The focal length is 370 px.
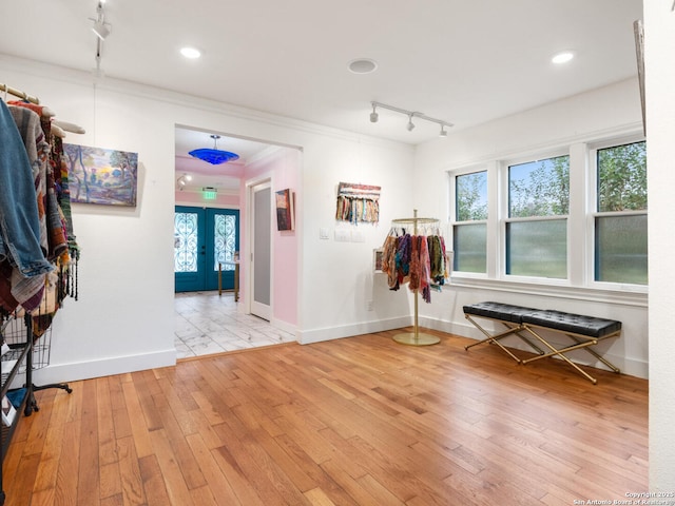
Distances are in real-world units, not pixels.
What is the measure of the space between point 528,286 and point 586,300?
55 centimetres

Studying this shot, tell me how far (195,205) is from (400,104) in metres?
6.57

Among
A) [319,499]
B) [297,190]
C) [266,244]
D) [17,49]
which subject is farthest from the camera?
[266,244]

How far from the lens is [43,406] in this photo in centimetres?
253

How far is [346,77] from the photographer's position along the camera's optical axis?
3166 millimetres

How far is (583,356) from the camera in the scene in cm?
348

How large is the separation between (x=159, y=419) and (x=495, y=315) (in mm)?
3058

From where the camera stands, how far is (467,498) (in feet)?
5.35

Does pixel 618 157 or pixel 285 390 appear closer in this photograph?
pixel 285 390

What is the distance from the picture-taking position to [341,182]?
15.0 ft

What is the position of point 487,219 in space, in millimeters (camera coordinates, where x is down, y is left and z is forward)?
(-394, -1781, 4340)

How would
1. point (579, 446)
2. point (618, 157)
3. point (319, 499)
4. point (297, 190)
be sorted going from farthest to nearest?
1. point (297, 190)
2. point (618, 157)
3. point (579, 446)
4. point (319, 499)

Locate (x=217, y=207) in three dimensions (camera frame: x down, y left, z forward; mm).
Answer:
(-1156, 3016, 9227)

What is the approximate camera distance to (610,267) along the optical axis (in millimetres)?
3424

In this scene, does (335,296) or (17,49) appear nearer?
(17,49)

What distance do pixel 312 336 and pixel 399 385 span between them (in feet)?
5.09

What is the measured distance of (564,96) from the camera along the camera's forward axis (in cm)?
356

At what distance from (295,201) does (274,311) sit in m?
1.64

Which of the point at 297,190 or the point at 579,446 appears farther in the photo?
the point at 297,190

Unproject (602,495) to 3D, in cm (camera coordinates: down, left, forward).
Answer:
(109, -119, 164)

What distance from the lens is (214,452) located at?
198cm

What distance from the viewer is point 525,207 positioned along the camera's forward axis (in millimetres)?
4098

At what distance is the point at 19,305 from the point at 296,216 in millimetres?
3168
